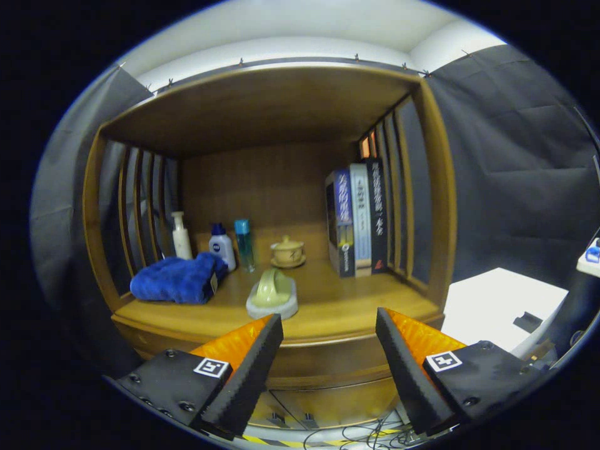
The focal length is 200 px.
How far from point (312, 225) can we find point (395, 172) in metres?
0.29

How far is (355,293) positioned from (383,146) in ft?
1.07

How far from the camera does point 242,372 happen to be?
66 mm

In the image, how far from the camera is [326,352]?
197 millimetres

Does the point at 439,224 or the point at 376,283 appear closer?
the point at 439,224

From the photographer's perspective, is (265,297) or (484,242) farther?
(484,242)

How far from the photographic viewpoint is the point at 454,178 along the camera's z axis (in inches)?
7.36

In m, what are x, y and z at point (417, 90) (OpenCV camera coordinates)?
(0.162, -0.233, 0.199)

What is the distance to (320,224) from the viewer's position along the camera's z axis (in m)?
0.56

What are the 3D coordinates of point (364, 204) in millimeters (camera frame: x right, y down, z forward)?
(123, -47, 376)

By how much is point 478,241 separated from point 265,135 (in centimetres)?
109.9

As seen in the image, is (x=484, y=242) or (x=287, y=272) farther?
(x=484, y=242)

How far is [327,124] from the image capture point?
399mm

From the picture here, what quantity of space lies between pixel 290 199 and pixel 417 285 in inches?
15.63

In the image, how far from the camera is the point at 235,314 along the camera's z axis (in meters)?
0.28

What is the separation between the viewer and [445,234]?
0.664 feet

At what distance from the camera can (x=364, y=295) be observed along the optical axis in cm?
30.5
